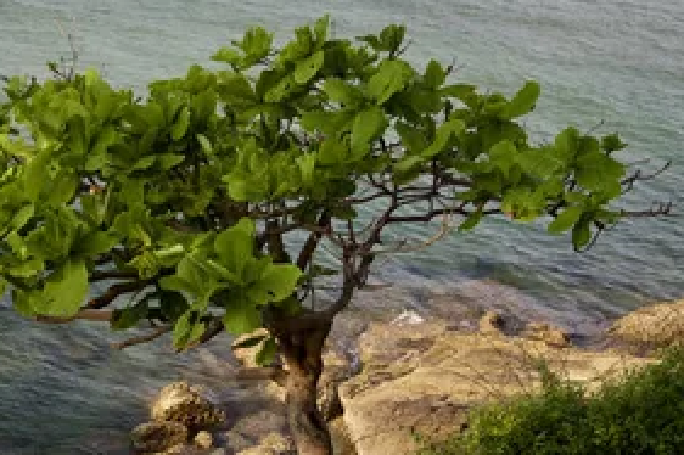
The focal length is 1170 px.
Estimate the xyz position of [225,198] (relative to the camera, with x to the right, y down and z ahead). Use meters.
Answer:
(-0.60, -0.15, 6.02)

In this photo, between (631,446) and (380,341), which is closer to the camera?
(631,446)

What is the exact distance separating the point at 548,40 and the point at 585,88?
5.44 m

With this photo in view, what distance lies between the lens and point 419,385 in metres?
15.6

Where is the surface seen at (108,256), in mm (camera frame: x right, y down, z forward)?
(-1126, 141, 5608)

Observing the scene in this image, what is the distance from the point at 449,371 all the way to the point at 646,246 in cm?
834

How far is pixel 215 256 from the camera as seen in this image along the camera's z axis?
4.88 metres

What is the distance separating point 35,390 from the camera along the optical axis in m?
17.1

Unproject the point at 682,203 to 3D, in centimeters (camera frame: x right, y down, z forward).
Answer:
(709, -52, 2493)

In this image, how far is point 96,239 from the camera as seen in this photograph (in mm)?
4658

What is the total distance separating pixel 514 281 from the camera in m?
21.4

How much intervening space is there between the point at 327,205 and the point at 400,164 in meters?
0.47

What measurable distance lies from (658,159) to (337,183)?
22.8 m

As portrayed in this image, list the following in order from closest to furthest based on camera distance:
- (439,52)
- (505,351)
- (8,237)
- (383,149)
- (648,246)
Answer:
(8,237) < (383,149) < (505,351) < (648,246) < (439,52)

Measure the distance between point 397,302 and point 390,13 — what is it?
69.9ft

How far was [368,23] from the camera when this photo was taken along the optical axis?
38116mm

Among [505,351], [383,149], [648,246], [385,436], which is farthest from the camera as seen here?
[648,246]

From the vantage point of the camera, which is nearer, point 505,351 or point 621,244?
point 505,351

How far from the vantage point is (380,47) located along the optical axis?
19.9 ft

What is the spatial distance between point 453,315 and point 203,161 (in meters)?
14.3

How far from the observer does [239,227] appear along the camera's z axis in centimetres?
460

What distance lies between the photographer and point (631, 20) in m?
40.2
